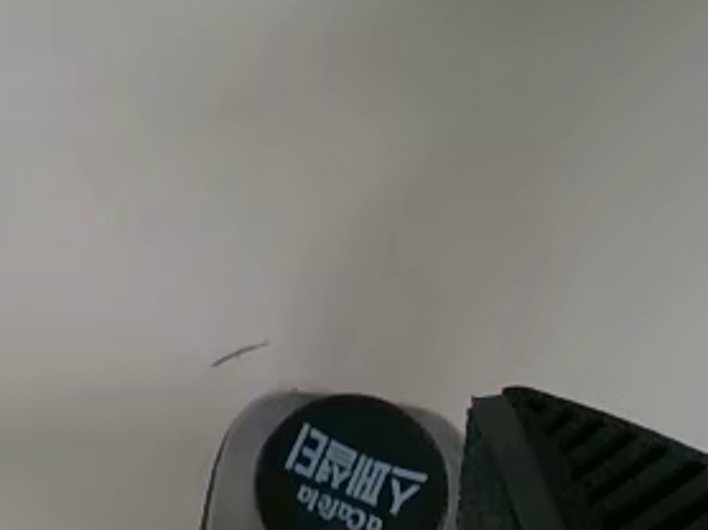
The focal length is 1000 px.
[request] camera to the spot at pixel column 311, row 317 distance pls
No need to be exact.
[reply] 0.38 m.
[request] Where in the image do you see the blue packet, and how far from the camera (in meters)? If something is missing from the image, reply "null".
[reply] null
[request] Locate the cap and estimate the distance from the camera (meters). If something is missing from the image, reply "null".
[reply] column 355, row 493, 0.19 m
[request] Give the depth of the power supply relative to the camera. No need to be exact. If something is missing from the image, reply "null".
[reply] null
